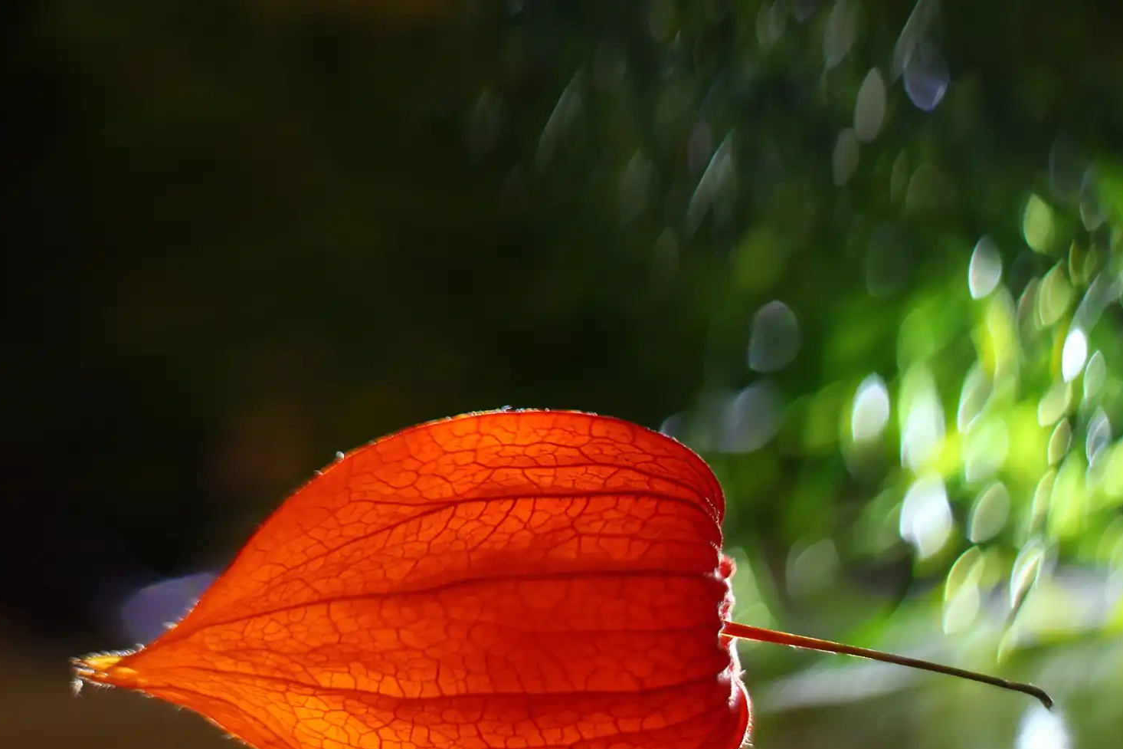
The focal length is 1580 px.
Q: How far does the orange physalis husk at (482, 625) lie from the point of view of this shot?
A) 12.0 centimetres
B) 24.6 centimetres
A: A
